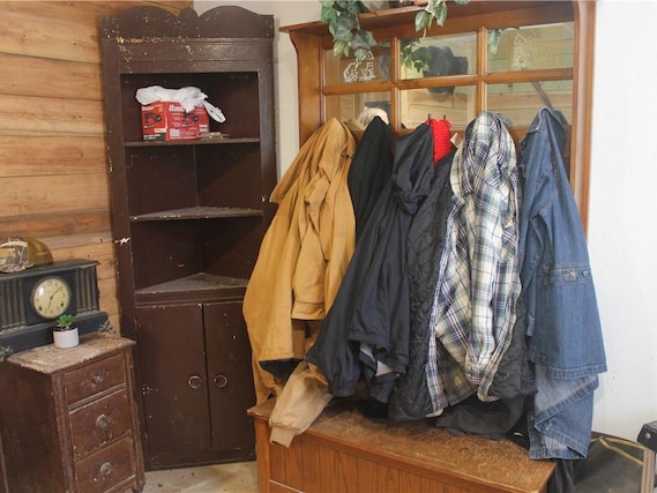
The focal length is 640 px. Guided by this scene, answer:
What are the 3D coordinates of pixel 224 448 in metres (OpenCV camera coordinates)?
(-0.45, 0.87, 2.74)

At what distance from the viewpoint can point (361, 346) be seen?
1.96 meters

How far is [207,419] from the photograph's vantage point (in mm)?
2723

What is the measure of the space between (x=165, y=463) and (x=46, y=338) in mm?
815

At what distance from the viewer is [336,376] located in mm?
1971

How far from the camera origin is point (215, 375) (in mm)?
2692

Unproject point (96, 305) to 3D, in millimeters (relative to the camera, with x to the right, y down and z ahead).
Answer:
(-868, 220, 2387)

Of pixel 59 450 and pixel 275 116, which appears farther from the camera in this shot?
pixel 275 116

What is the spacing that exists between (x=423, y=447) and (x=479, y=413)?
0.73 ft

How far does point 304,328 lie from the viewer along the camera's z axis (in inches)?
88.6

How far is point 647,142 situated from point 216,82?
173 centimetres

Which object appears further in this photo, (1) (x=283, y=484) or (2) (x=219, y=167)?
(2) (x=219, y=167)

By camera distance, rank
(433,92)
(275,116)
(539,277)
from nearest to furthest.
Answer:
1. (539,277)
2. (433,92)
3. (275,116)

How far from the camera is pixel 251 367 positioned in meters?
2.68

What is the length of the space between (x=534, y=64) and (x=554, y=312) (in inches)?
32.2

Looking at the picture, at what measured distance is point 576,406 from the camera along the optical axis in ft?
6.06

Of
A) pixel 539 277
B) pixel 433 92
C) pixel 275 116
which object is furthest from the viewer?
pixel 275 116

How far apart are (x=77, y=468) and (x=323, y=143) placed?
140 cm

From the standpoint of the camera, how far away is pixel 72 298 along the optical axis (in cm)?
231

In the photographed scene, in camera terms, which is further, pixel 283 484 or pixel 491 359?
pixel 283 484

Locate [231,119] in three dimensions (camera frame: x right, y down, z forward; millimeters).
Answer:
(-419, -549, 2759)

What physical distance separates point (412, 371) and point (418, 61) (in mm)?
1096

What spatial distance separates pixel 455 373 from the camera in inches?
78.6
